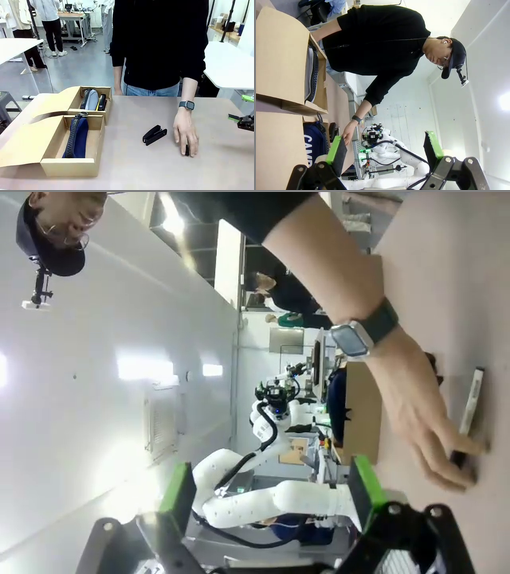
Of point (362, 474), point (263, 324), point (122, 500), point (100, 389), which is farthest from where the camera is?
point (263, 324)

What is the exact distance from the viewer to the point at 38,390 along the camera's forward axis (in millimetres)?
1362

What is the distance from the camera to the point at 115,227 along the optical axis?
1.842 meters

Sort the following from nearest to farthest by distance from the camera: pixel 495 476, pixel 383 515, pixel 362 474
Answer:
1. pixel 383 515
2. pixel 362 474
3. pixel 495 476

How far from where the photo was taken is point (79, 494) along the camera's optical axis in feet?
5.627

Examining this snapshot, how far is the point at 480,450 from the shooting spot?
21.7 cm

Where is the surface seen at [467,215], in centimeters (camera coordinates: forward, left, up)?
(21.5, -23.5, 19.2)

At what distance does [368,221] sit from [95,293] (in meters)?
2.741

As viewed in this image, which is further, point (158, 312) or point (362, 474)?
point (158, 312)

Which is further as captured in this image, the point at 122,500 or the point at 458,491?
the point at 122,500

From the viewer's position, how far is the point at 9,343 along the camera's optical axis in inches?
44.16

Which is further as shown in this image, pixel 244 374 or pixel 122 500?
pixel 244 374

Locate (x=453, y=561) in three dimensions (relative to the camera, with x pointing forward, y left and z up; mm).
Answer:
(63, -62, -54)

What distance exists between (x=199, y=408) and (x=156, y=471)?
1.331 m

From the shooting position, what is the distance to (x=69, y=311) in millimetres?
1557

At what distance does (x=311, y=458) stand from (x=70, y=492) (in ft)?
7.653

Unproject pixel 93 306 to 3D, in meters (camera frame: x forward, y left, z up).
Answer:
(1.798, 1.168, 0.589)

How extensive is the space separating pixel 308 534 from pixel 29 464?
2684mm

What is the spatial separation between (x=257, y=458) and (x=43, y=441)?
1345mm

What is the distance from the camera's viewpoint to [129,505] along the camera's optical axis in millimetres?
2333

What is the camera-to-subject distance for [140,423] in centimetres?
255.6

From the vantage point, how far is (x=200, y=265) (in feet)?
16.401

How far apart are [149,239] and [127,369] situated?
49.37 inches
